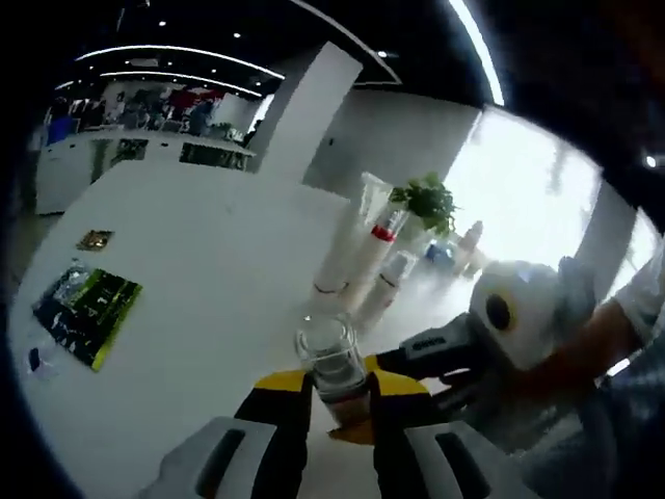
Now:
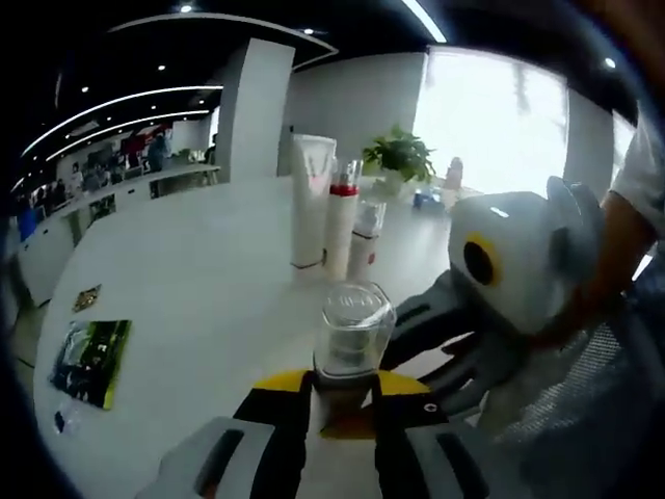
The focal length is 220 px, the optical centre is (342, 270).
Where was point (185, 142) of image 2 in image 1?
[229, 117]
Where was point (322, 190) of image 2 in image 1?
[364, 228]
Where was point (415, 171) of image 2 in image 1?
[437, 222]
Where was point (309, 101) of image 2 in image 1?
[357, 121]
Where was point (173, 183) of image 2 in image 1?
[204, 153]
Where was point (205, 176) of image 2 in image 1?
[236, 157]
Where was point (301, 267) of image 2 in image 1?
[321, 291]
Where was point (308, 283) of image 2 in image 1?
[321, 306]
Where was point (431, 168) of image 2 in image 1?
[452, 224]
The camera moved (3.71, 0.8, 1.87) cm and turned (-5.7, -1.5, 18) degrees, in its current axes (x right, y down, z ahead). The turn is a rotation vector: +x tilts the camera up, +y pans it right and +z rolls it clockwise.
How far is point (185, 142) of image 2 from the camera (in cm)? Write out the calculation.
In image 1: (229, 117)
Lens distortion: too large to triangulate
Depth ≈ 327.3 cm
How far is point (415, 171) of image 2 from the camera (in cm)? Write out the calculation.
In image 1: (437, 222)
Lens distortion: too large to triangulate
Depth ≈ 91.1 cm
